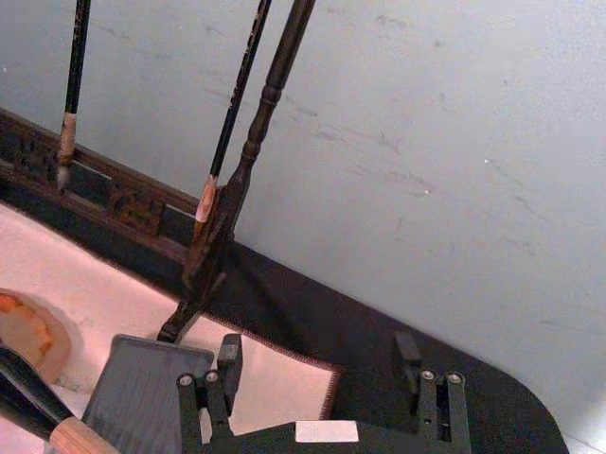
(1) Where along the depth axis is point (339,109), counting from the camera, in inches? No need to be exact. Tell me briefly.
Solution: The estimated depth of point (339,109) from the camera is 15in.
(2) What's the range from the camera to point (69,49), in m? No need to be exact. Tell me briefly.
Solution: Point (69,49) appears at a camera distance of 0.45m.
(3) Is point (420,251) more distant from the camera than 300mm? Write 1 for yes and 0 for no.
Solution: 1
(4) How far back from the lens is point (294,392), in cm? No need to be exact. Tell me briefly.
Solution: The camera sees point (294,392) at a depth of 29cm.
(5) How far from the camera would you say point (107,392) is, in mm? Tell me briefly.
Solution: From the viewpoint of this photo, point (107,392) is 199mm away.
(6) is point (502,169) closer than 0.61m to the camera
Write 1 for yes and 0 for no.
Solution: 1
